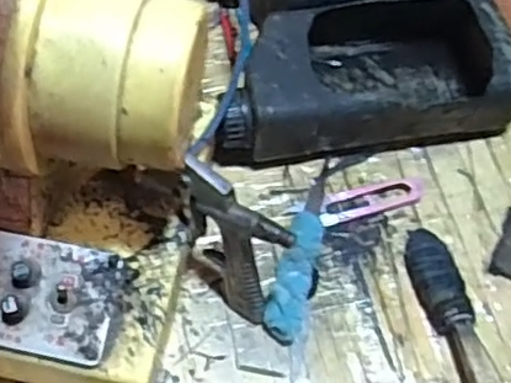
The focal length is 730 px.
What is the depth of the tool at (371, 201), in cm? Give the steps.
Edges: (321, 213), (422, 189)
True span across the view ≈ 7.6 cm
Span in pixels = √((422 − 321)² + (213 − 189)²) = 104 px
Depth = focal length × true span ÷ span in pixels = 730 × 7.6 ÷ 104 = 53.3 cm
